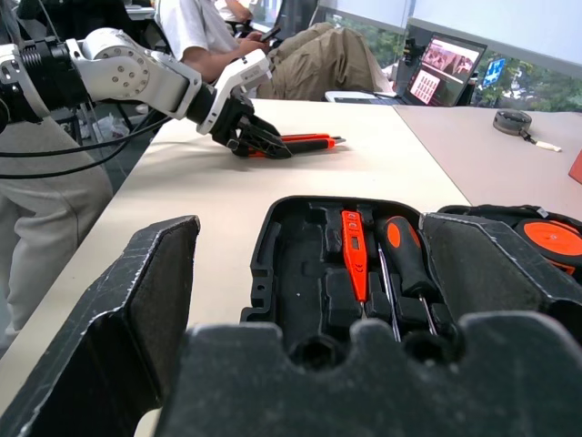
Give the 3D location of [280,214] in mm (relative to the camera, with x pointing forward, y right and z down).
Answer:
(318, -7, -3)

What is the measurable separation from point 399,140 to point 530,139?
20.7cm

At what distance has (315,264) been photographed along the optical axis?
0.290m

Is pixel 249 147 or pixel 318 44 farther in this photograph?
pixel 318 44

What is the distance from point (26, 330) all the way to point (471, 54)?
97.0 cm

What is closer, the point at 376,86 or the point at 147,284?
the point at 147,284

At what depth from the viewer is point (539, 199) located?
15.89 inches

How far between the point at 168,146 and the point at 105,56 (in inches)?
6.68

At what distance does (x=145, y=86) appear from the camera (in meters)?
0.362

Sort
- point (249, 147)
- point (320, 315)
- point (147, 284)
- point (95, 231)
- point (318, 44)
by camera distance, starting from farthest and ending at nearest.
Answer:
point (318, 44)
point (249, 147)
point (95, 231)
point (320, 315)
point (147, 284)

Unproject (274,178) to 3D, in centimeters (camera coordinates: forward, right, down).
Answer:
(42.8, -1.7, -4.7)

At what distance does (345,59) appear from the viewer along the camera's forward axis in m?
1.229

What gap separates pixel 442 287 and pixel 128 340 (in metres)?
0.076

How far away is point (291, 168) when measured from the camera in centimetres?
45.0

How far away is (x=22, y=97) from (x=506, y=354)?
39.0 centimetres

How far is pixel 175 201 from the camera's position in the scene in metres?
0.379

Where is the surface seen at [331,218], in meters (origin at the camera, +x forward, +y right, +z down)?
(0.309, 0.037, 0.001)

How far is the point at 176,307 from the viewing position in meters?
0.077

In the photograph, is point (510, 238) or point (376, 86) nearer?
point (510, 238)

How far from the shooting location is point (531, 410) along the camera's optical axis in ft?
0.125

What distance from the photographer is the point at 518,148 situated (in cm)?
53.1

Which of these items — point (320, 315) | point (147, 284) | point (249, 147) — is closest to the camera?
point (147, 284)

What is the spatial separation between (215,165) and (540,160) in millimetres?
452
